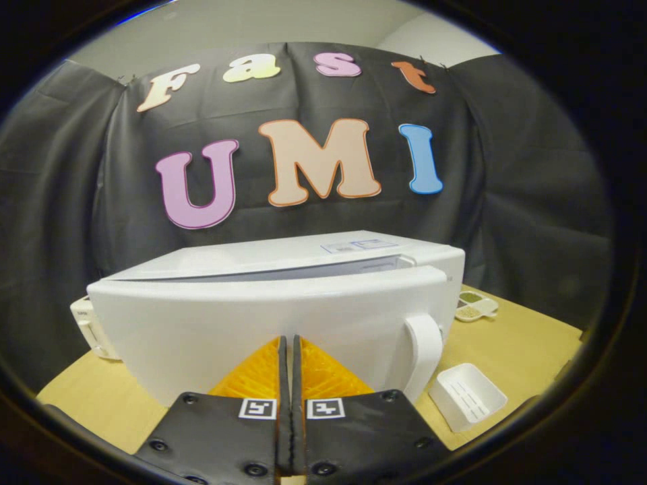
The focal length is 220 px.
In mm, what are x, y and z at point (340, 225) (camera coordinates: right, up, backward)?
(52, 62, -688)

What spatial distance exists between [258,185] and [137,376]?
626mm

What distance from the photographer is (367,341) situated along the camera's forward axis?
0.496ft

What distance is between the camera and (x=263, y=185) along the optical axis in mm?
633

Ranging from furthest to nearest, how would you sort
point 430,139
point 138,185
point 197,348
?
point 430,139, point 138,185, point 197,348

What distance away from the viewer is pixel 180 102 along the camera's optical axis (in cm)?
54.8

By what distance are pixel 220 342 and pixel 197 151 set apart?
0.716 metres

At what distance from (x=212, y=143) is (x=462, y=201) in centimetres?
97.1

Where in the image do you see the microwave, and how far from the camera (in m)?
(275,303), 0.135 m

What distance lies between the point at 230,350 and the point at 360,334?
0.328ft

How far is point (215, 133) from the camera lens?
1.922ft

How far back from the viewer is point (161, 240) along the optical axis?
0.618 metres

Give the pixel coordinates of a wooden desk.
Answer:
(503, 350)

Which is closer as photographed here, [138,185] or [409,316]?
[409,316]

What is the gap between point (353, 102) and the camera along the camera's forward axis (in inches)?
25.26

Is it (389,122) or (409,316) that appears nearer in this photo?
(409,316)

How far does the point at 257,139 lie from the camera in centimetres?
60.7

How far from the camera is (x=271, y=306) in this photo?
135 millimetres

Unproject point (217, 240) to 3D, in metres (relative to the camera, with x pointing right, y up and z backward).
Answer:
(-0.337, 0.009, -0.648)
